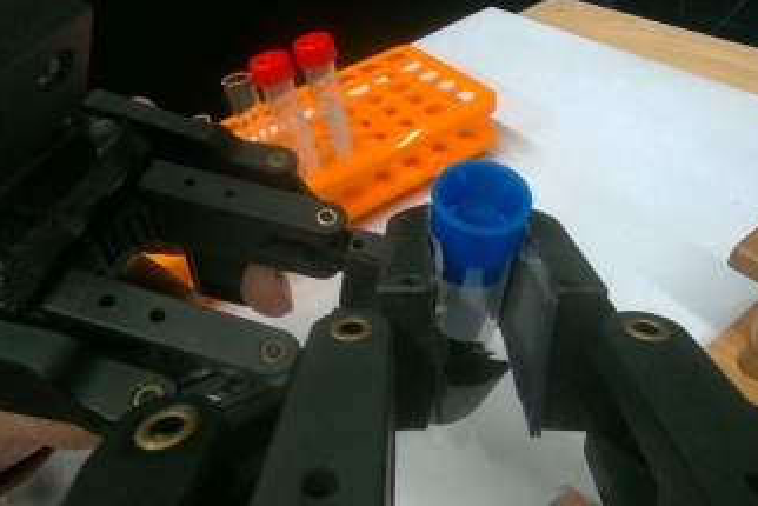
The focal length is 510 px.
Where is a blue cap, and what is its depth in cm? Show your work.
Pixel: (483, 201)
Opposite edges: (481, 161), (481, 269)
Size in pixels = 269 - 161 = 108 px
Physical size ≈ 1.6 cm
Depth = focal length × physical size / size in pixels = 510 × 1.6 / 108 = 7.6 cm
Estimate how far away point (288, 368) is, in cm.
9.6
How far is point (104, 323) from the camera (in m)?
0.094
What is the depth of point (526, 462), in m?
0.210
